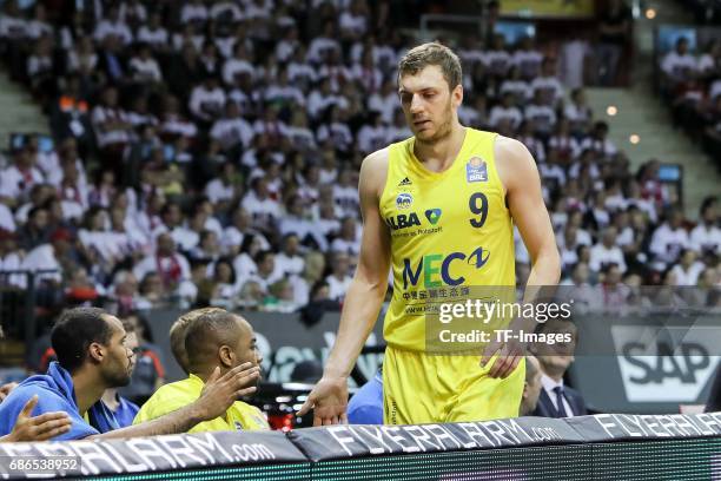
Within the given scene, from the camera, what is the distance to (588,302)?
14.8m

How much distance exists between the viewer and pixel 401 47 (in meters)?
24.7

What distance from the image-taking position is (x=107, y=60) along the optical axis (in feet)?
68.3

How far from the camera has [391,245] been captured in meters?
6.18

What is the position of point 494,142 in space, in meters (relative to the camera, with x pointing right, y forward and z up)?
(0.56, 6.01, 0.41)

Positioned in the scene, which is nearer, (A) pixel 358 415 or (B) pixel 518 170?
(B) pixel 518 170

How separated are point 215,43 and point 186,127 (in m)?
2.15

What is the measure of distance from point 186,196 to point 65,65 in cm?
323

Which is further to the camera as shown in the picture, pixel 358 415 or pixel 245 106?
pixel 245 106

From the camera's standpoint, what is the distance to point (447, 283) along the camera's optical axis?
5.95 meters

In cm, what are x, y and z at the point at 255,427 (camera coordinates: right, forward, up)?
(-50, 681, -89)

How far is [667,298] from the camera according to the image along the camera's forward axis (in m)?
16.4

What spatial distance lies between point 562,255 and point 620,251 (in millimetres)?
1003

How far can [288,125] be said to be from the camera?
21.7 metres

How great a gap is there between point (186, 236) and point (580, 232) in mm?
5908

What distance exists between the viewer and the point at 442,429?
4871mm

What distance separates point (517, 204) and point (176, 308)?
929 cm

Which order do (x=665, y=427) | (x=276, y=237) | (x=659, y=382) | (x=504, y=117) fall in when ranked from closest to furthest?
(x=665, y=427) → (x=659, y=382) → (x=276, y=237) → (x=504, y=117)

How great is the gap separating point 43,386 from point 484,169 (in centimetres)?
201

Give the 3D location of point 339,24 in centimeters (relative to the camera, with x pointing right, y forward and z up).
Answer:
(-35, 2458, 371)

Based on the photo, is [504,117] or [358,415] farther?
[504,117]

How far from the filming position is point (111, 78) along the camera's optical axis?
67.8 feet

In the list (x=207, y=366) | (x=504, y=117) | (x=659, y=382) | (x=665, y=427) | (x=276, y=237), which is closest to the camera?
(x=665, y=427)
